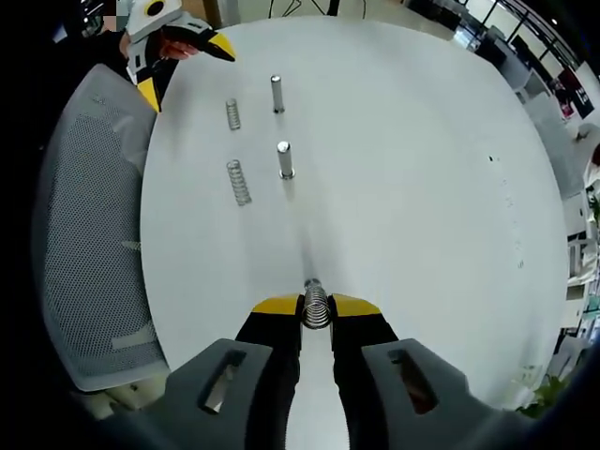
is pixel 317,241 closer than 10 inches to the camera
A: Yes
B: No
A
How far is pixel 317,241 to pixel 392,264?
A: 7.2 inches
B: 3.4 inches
B
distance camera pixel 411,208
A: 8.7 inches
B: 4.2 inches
A
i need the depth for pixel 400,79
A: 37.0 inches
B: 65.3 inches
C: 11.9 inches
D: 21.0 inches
C
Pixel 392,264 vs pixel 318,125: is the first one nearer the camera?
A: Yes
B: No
A
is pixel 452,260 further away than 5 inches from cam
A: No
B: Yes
B
